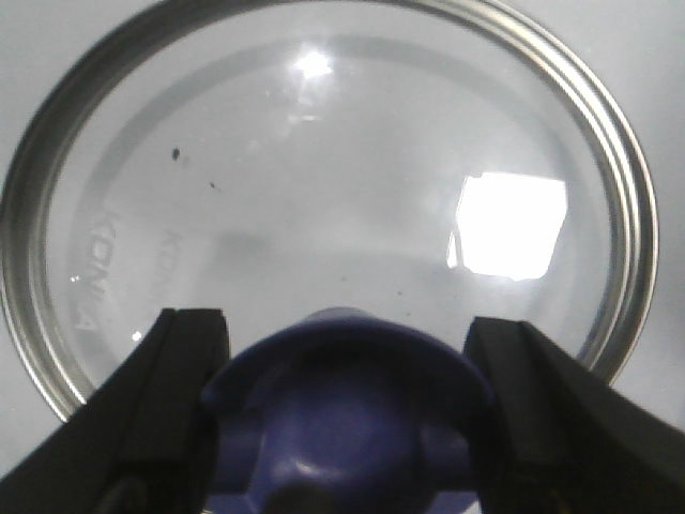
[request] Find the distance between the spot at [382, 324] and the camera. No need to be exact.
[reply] 9 centimeters
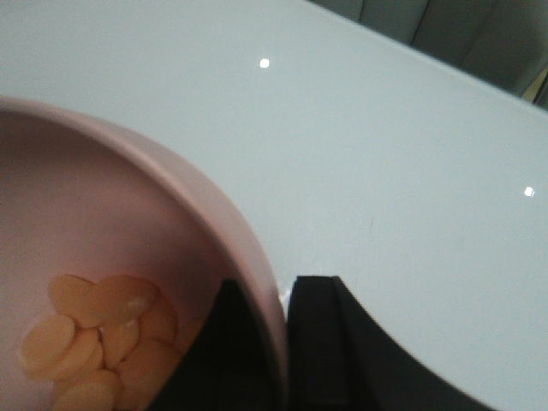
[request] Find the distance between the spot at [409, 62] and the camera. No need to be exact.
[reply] 60 centimeters
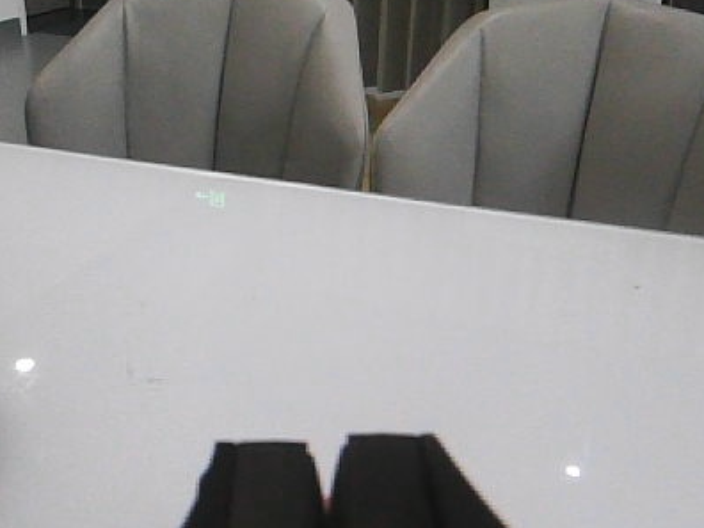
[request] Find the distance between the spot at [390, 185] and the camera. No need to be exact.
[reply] 109 centimeters
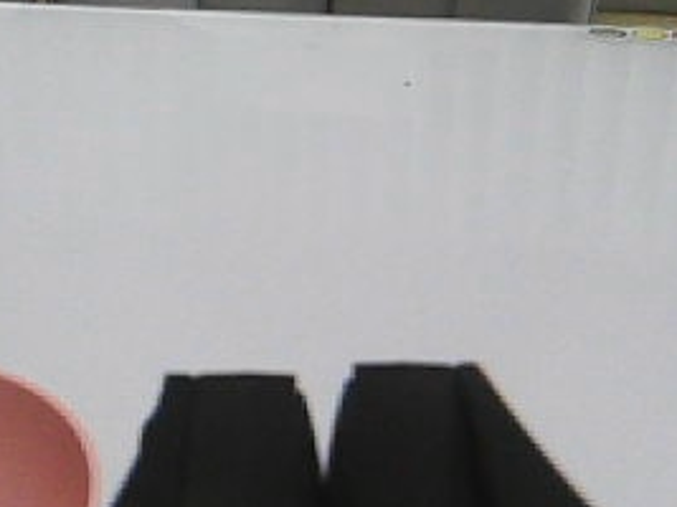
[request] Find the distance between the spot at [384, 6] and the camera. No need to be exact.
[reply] 112 centimeters
